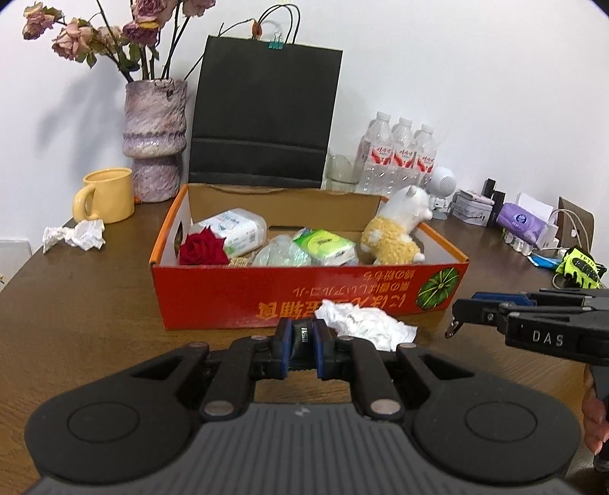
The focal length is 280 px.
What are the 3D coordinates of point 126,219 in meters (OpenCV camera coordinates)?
(-0.312, -0.064, 0.431)

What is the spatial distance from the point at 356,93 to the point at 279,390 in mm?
626

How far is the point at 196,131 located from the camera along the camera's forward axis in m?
0.456

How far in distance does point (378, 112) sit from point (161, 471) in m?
0.685

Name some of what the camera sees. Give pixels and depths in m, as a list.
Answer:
- crumpled white tissue (365, 324): 0.244 m
- plush alpaca (396, 232): 0.366 m
- black paper bag (263, 118): 0.475 m
- red cardboard box (236, 300): 0.236 m
- yellow mug (106, 200): 0.386 m

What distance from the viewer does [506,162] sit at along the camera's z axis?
2.400 feet

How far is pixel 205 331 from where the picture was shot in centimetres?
24.6

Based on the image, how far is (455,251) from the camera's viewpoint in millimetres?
316

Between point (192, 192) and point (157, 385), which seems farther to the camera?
point (192, 192)

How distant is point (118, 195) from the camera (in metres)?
0.399

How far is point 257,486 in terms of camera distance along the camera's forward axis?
1.41 inches

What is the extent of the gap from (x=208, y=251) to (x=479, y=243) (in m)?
0.596

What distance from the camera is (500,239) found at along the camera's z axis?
25.62 inches

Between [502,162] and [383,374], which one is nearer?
[383,374]

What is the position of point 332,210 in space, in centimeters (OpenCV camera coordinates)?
(5.0, -7.5, 47.4)

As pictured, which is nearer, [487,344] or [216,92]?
[487,344]

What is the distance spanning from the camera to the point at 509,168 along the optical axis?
745mm

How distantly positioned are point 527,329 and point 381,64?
65.5 centimetres
